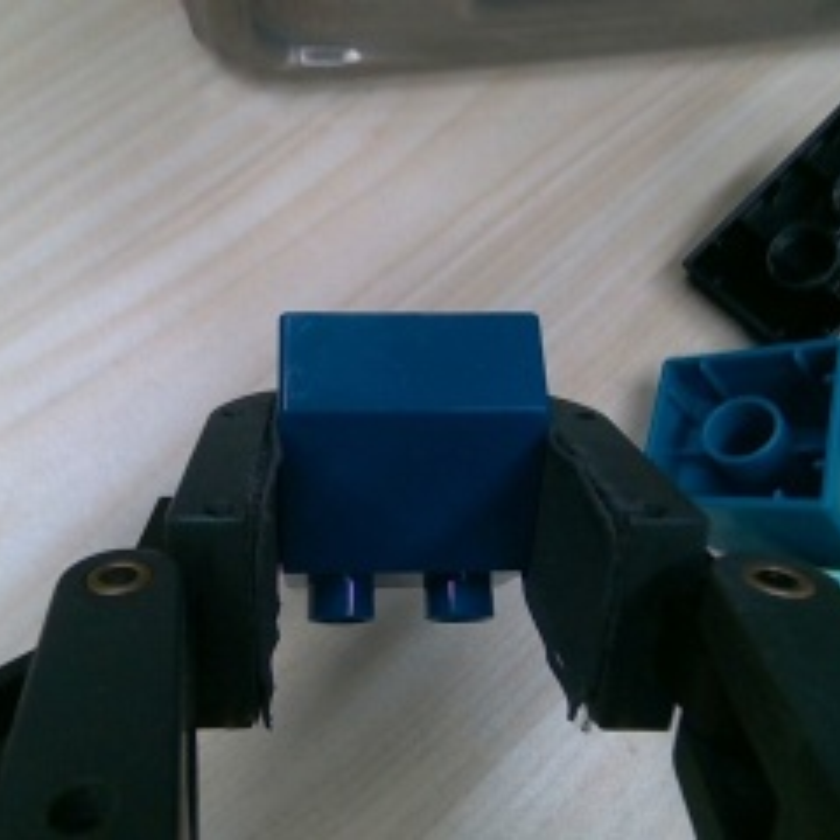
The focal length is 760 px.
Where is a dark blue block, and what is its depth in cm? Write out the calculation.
Position in the image: (411, 390)
Opposite edges: (281, 451), (540, 451)
Size in the image = 540 − 281 = 259 px
True size ≈ 3.2 cm
Distance = focal length × true size / size in the image = 760 × 3.2 / 259 = 9.4 cm
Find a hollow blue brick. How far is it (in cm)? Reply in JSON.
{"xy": [771, 428], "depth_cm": 13.3}
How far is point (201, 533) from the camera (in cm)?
7.5
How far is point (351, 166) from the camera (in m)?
0.18
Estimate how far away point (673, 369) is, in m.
0.15
